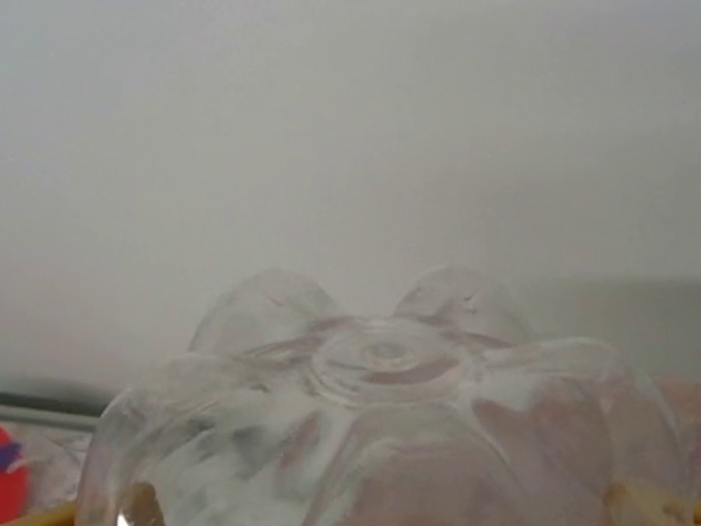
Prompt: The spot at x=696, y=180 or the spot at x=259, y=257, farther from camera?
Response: The spot at x=259, y=257.

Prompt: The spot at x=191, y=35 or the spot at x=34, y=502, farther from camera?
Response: The spot at x=34, y=502.

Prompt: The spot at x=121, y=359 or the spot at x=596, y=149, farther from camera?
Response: The spot at x=121, y=359.

